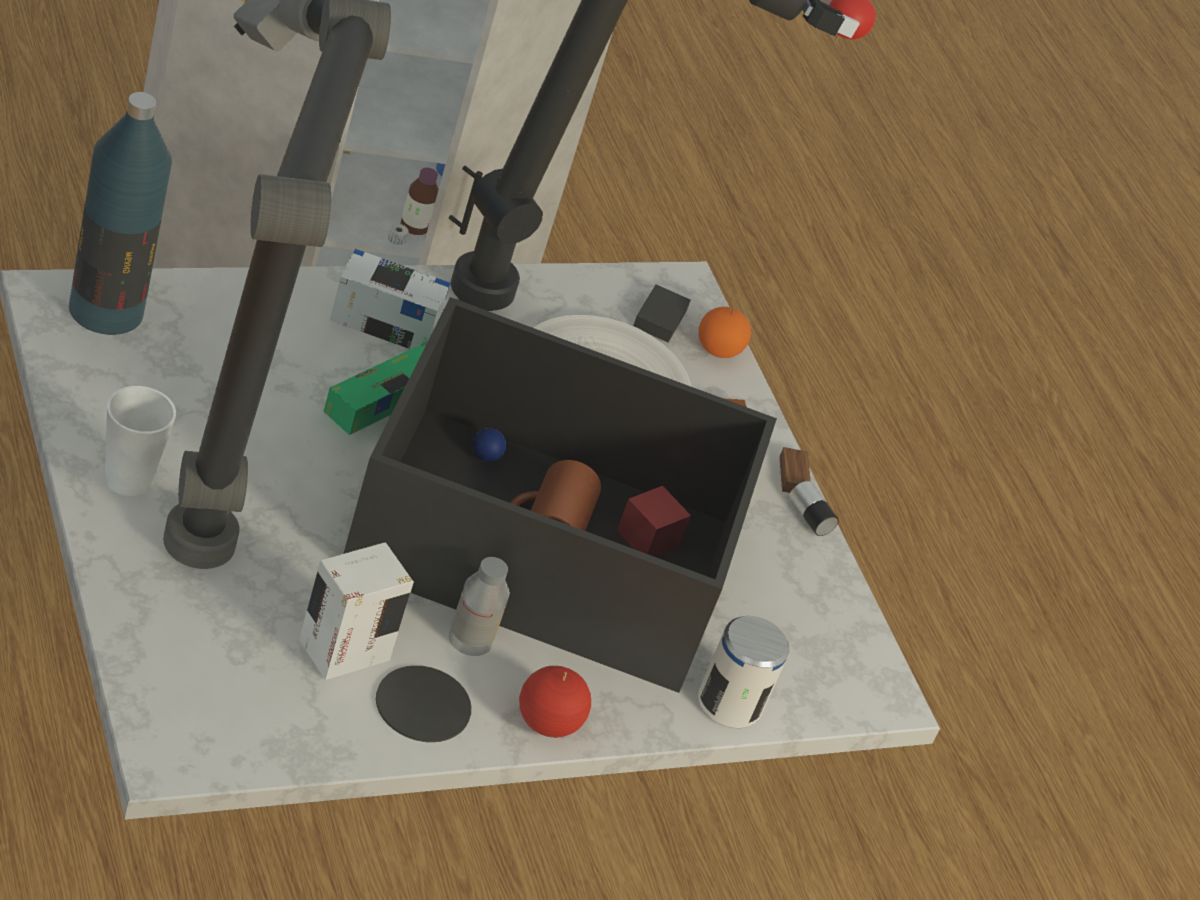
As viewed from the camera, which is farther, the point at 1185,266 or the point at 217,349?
the point at 1185,266

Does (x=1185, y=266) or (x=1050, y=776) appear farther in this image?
(x=1185, y=266)

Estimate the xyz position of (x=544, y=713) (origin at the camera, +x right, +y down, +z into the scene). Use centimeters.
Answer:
(-5.8, 27.7, 279.6)

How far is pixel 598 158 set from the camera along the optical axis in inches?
201.14

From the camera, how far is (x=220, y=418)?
272.2 centimetres

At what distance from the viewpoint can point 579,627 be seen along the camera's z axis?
9.551ft

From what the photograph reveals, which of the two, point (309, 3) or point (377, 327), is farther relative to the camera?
point (377, 327)

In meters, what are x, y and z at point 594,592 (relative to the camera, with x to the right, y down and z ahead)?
(-0.006, 0.154, 2.873)

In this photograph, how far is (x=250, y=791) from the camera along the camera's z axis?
2.689m

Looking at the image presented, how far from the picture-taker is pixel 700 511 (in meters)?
3.152

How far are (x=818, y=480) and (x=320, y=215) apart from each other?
224.4 centimetres

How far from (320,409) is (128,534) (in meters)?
0.320

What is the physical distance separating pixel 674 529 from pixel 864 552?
1.476m

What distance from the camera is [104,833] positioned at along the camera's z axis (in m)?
3.678

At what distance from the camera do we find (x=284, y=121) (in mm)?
4019

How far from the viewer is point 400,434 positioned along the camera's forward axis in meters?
2.964

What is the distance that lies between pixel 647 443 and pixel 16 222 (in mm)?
1823
